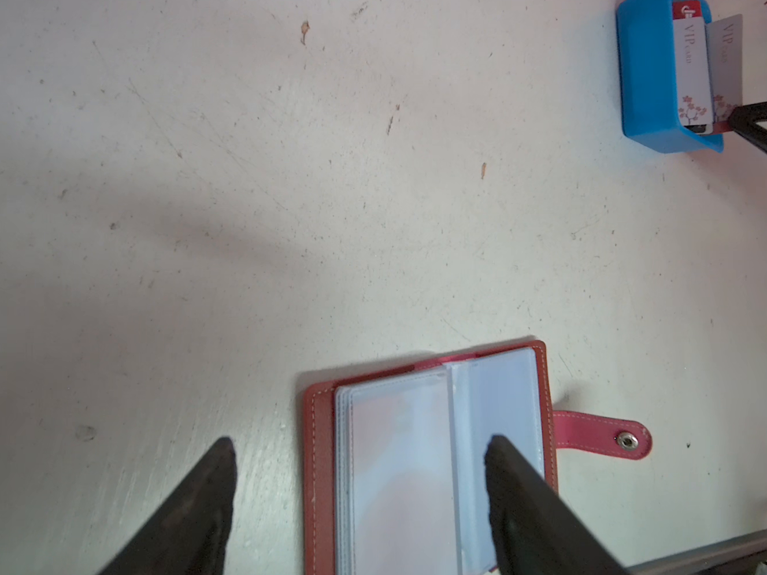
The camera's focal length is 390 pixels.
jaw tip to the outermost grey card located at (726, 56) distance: 40 cm.
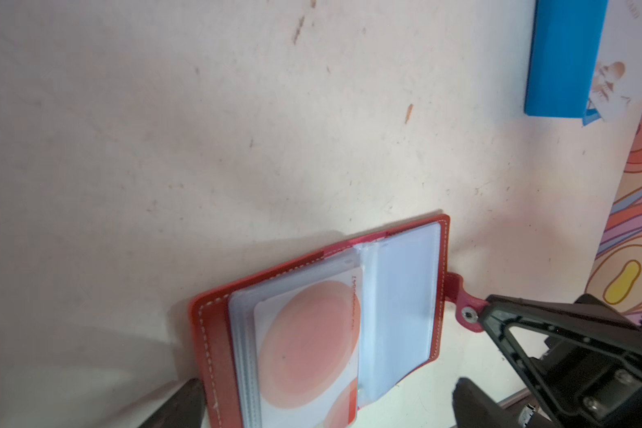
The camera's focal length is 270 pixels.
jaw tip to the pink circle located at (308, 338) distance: 3 cm.
